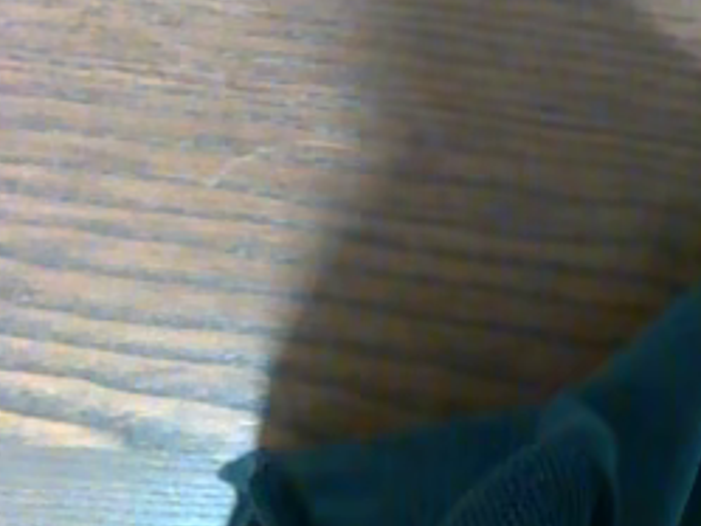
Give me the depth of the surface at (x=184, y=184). It's about 28.4 centimetres away.
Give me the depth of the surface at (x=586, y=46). It's about 27.5 centimetres away.
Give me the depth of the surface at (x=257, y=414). It's about 27.9 centimetres away.
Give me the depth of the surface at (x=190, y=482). It's about 28.0 centimetres away.
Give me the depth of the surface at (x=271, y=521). It's about 25.6 centimetres away.
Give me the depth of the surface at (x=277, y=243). It's about 28.1 centimetres away.
